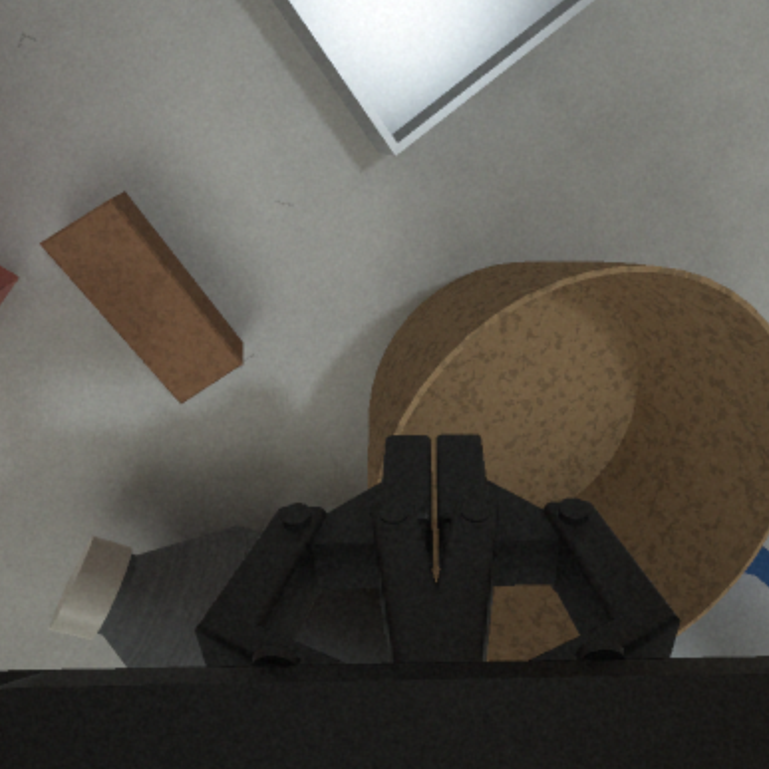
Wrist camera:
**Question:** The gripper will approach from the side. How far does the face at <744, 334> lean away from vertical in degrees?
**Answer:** 8°

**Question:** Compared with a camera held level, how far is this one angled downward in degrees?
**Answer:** 65°

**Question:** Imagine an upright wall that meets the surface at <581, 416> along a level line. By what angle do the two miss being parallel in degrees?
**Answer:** 90°

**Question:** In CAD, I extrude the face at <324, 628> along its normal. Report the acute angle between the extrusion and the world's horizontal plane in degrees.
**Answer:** 42°

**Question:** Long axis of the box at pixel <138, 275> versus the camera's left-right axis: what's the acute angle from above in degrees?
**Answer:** 58°

